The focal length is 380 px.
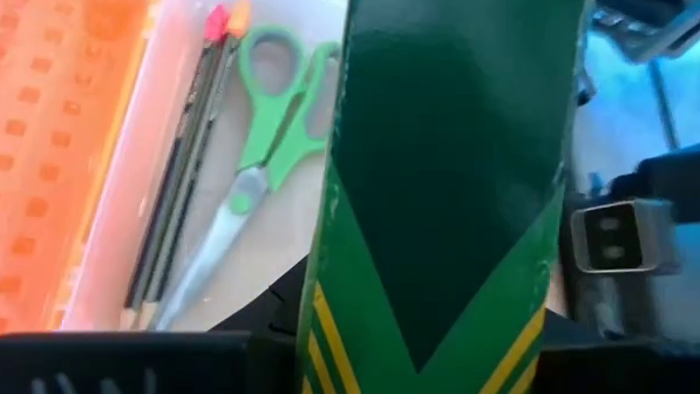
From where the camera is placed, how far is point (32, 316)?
0.518 feet

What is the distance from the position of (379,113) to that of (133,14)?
21.5 cm

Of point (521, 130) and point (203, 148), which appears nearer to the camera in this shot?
point (521, 130)

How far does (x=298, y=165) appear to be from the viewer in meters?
0.22

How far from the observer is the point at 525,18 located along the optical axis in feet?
0.17

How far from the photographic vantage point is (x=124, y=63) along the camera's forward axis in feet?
0.65

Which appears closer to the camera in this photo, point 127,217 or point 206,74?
point 127,217

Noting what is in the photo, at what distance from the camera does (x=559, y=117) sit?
5.1 centimetres

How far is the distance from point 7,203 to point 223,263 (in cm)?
9.6

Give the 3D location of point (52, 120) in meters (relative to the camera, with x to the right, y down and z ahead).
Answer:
(-0.142, -0.037, 0.178)

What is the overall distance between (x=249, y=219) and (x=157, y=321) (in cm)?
6.4

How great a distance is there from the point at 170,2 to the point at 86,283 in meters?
0.14

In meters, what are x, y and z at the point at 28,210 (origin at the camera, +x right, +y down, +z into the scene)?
(-0.143, 0.006, 0.166)

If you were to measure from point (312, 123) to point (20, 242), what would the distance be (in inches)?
5.87

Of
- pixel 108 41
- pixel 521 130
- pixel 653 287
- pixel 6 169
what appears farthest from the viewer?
pixel 653 287

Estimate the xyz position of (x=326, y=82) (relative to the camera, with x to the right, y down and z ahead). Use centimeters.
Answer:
(-1.4, -7.0, 23.2)

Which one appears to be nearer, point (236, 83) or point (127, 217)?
point (127, 217)

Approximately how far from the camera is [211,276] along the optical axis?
18.7 cm

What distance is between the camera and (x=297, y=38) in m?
0.23

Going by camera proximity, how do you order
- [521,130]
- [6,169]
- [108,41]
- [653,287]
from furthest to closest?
1. [653,287]
2. [108,41]
3. [6,169]
4. [521,130]

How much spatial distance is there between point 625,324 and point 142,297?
282mm

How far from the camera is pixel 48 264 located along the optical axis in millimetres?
164

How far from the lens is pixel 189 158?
19.2 cm
